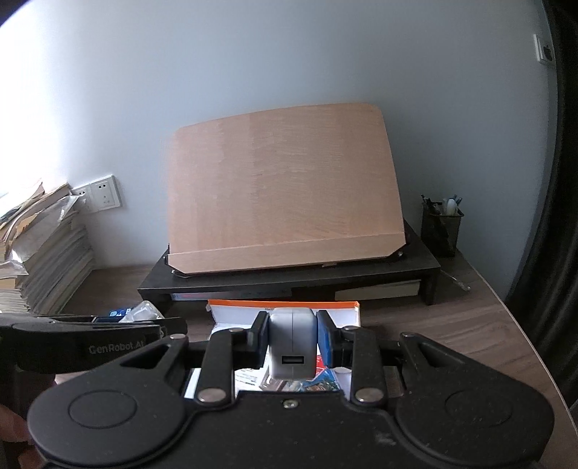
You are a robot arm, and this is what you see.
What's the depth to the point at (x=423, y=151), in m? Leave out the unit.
0.49

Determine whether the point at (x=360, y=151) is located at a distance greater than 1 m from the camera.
No.

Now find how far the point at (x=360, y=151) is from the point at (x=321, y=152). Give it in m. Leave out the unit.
0.07

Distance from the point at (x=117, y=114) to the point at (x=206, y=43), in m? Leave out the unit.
0.26

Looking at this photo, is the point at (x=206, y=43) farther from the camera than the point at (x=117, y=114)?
No.

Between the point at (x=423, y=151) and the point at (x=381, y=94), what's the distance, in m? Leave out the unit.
0.15

